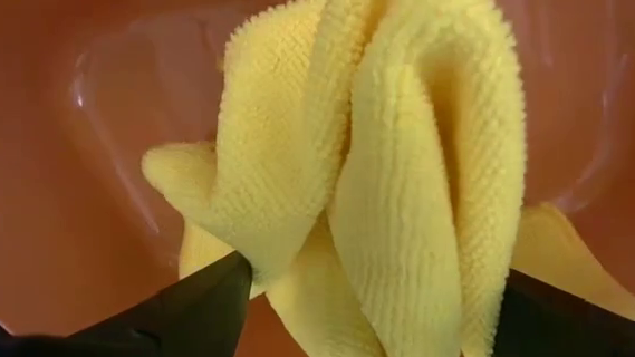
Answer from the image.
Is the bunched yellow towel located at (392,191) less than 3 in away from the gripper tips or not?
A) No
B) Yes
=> B)
